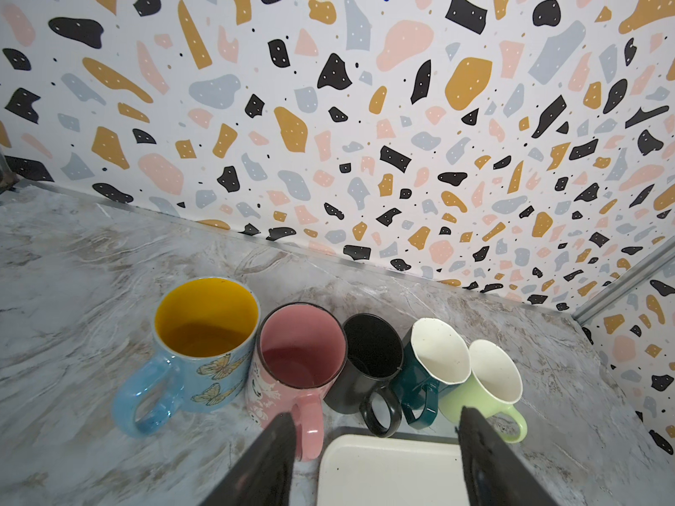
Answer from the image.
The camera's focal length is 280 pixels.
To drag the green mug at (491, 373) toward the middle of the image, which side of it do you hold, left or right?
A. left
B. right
A
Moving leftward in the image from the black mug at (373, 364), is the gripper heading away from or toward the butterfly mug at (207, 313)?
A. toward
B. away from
A
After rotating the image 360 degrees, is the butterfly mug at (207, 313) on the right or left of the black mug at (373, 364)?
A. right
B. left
B
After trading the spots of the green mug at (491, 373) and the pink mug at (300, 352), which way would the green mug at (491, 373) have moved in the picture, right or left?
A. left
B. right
A
